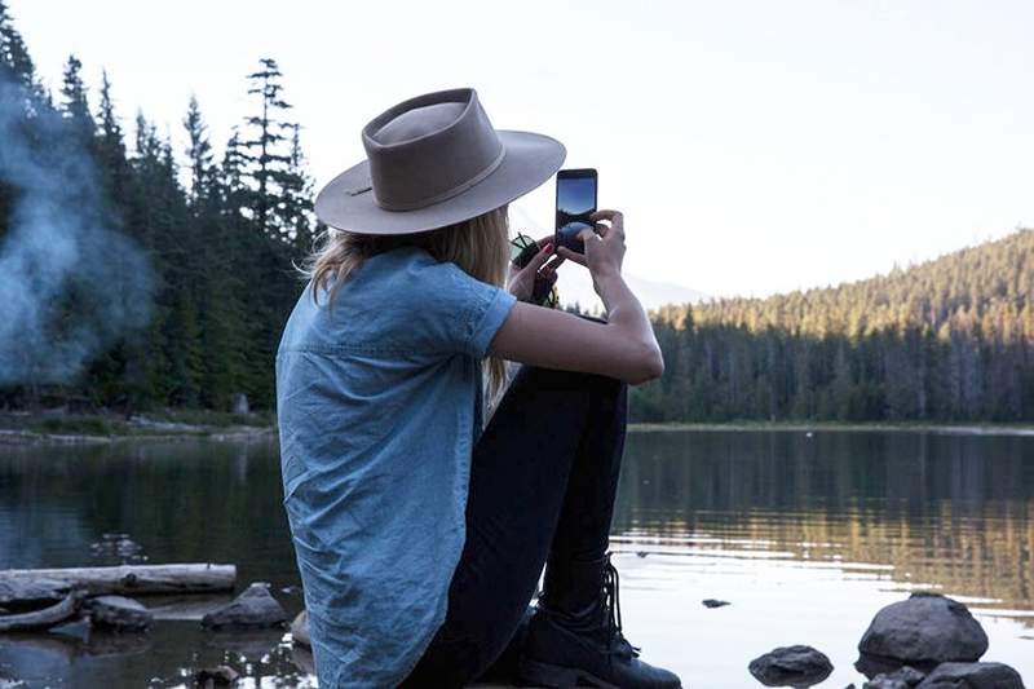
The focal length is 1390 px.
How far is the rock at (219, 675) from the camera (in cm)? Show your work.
Edges: (194, 677), (239, 677)
Real size ≈ 25.1 cm
Size in the image = 239 - 194 = 45 px
Depth = focal length · real size / size in the image = 1390 · 25.1 / 45 = 775.3 cm
